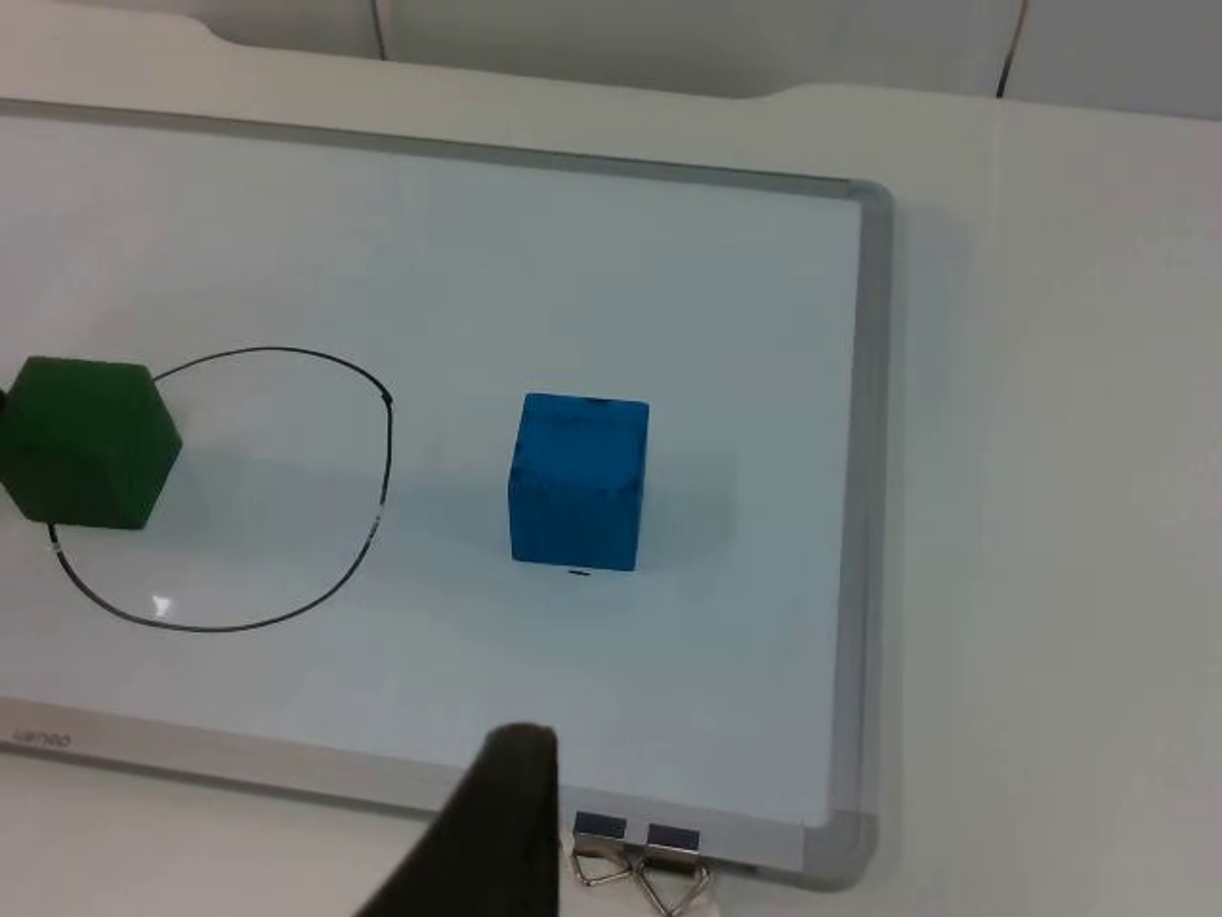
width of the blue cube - 0.05 metres
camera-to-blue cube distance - 0.43 metres
